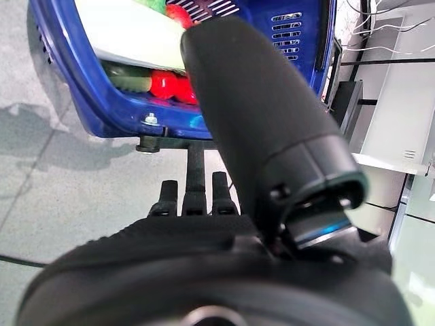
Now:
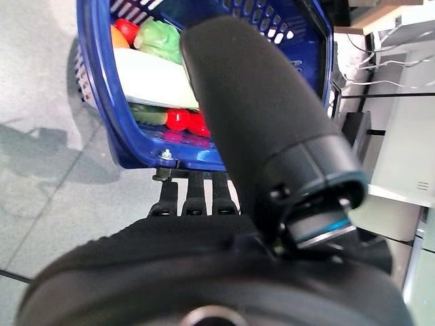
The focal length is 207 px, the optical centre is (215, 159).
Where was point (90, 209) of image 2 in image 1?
[75, 185]
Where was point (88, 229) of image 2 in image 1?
[75, 207]
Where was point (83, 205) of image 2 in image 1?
[67, 181]
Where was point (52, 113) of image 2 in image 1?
[19, 77]
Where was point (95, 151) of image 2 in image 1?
[74, 121]
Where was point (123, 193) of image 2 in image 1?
[110, 168]
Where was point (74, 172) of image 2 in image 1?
[52, 146]
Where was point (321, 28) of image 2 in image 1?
out of view
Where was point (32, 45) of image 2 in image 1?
out of view
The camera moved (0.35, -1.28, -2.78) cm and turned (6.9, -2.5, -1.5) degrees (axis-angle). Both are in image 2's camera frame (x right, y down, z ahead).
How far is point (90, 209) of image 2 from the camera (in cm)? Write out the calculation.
Same point in image 1: (75, 185)
Lens distortion: small
Corrected for the turn = (75, 185) rotated by (-6.9, 2.5, 1.5) degrees = (84, 206)
Shift in x = 84 - 90 = -6 px, too small to triangulate
Estimated depth ≈ 47.6 cm
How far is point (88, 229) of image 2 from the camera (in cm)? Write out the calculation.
Same point in image 1: (75, 207)
Lens distortion: small
Corrected for the turn = (75, 207) rotated by (-6.9, 2.5, 1.5) degrees = (82, 229)
Shift in x = 82 - 88 = -6 px, too small to triangulate
Estimated depth ≈ 48.2 cm
